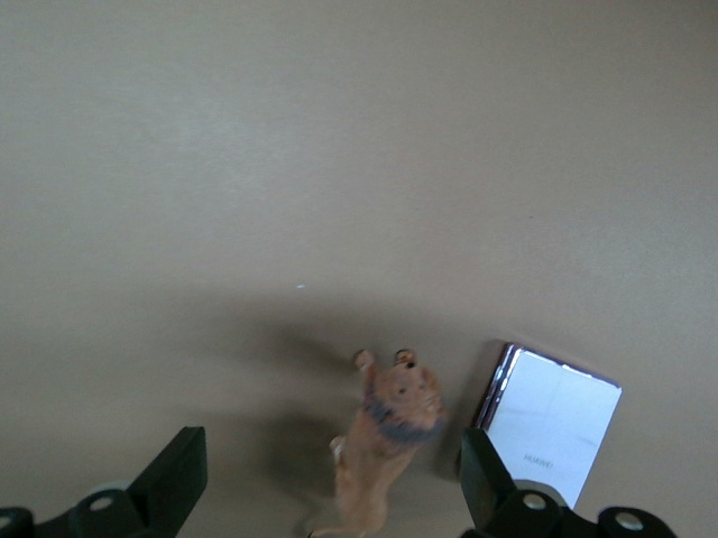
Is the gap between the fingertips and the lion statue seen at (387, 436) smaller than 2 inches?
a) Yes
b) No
a
